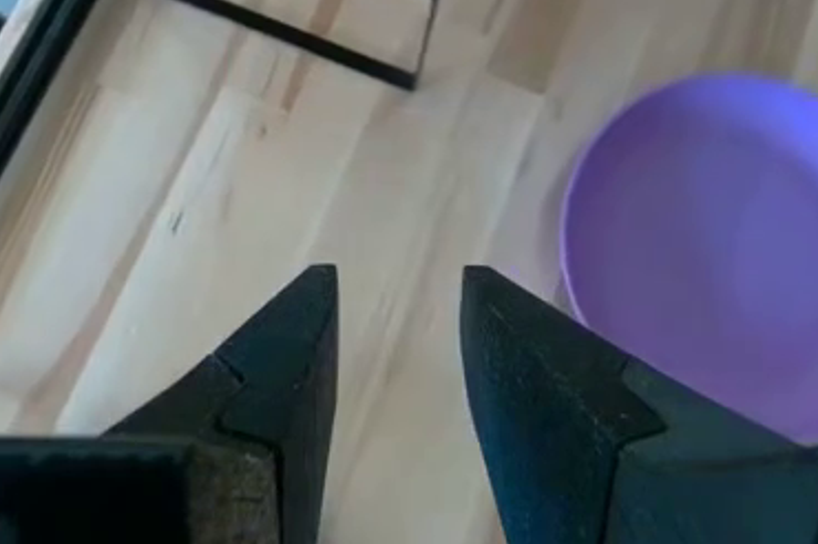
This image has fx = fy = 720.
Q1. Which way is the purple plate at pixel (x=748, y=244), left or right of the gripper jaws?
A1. right

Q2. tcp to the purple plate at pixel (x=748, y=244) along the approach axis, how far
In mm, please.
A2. 269 mm

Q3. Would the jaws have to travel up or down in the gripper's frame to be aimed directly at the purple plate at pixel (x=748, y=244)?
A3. down

